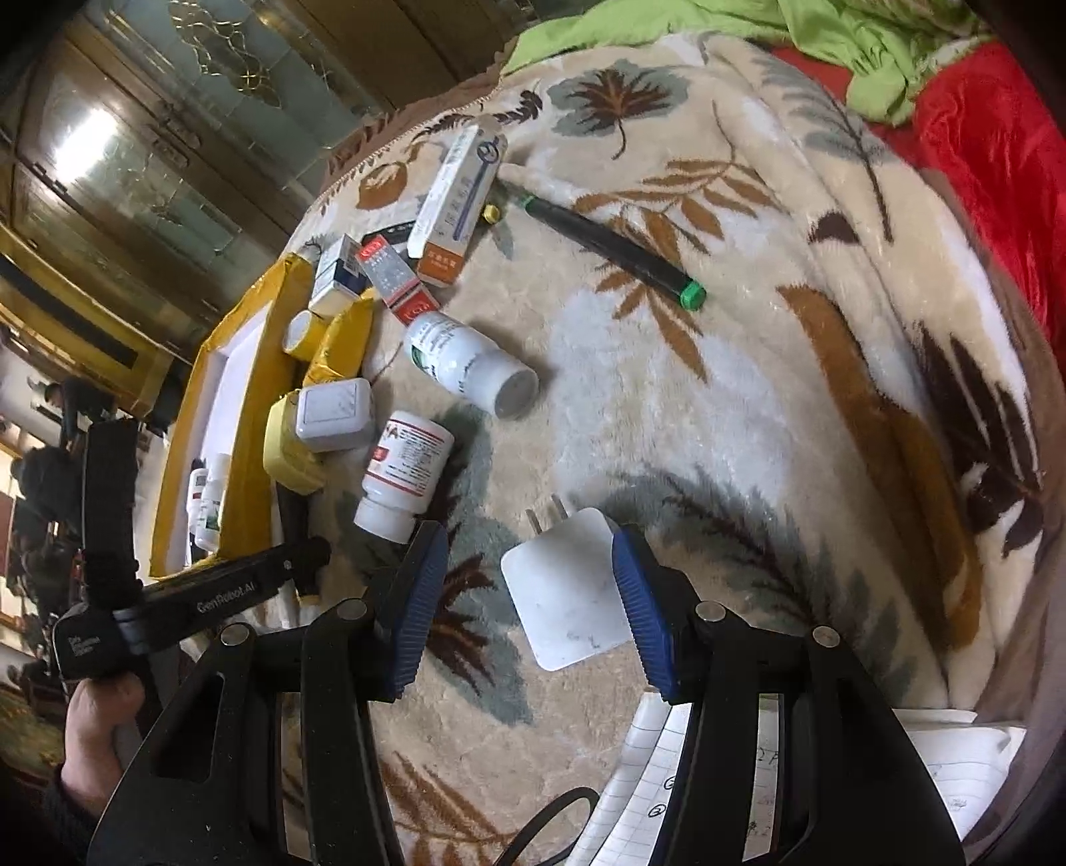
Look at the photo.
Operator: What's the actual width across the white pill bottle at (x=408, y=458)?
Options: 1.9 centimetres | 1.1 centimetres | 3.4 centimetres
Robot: 3.4 centimetres
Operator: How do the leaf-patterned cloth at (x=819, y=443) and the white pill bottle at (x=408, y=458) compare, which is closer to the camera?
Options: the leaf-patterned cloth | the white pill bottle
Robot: the leaf-patterned cloth
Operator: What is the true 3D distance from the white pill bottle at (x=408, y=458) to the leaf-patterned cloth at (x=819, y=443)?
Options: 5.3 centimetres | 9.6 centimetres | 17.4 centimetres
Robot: 17.4 centimetres
